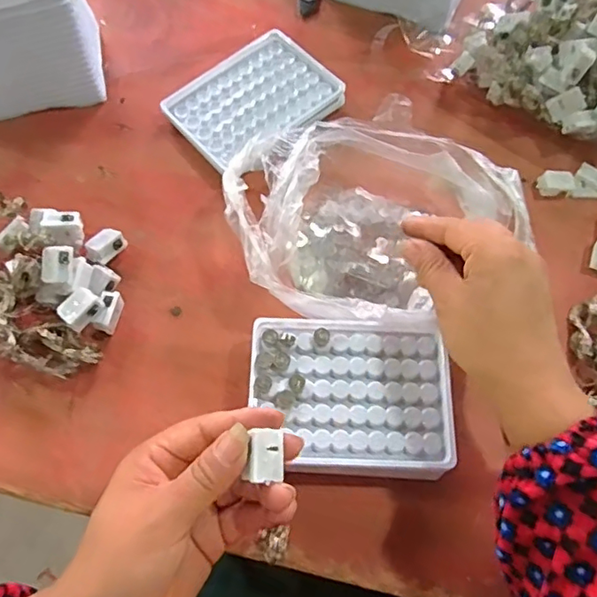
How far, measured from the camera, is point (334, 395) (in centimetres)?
35.8

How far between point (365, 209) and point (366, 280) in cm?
6.3

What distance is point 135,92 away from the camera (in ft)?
1.597

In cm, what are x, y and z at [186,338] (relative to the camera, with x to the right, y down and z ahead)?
(-8.1, 2.9, 40.1)

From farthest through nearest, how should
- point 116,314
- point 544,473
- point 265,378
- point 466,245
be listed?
point 116,314
point 265,378
point 466,245
point 544,473

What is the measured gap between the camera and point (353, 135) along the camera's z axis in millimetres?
414

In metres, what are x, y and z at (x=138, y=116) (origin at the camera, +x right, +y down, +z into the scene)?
(-0.139, -0.158, 0.479)

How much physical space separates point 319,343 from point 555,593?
0.614 feet

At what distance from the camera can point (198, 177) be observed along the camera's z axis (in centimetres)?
46.0

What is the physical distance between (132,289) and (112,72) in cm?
21.4

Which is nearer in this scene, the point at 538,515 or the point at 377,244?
the point at 538,515

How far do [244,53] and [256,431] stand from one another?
35.4 cm

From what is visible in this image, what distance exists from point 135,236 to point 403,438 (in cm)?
25.3

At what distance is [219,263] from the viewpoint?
1.404 feet

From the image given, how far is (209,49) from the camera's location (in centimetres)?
50.6

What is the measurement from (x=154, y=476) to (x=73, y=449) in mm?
115

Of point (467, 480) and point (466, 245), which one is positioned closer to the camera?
point (466, 245)

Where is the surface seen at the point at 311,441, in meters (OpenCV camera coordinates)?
(0.008, 0.090, 0.346)

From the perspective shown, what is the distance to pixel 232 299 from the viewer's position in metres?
0.413

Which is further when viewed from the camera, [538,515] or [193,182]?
[193,182]

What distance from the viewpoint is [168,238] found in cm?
43.7

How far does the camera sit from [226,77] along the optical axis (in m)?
0.478

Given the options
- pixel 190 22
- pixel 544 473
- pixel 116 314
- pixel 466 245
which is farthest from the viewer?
pixel 190 22
